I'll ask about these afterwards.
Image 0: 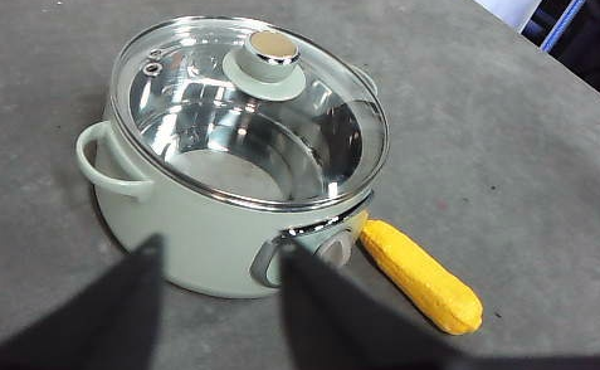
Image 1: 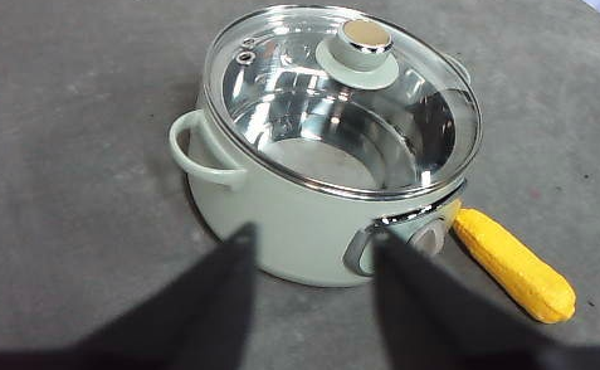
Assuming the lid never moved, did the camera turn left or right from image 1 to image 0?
right
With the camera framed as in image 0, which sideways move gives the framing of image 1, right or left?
left
